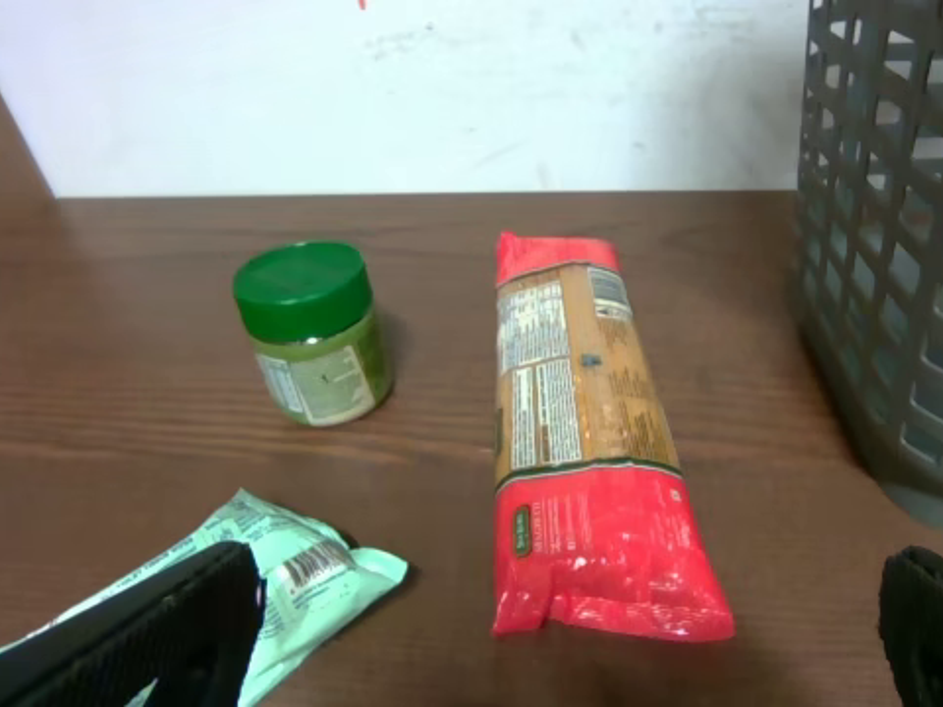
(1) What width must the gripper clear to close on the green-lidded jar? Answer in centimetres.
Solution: 6.1
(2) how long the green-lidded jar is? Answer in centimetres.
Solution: 9.8
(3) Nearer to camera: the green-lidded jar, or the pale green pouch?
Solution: pale green pouch
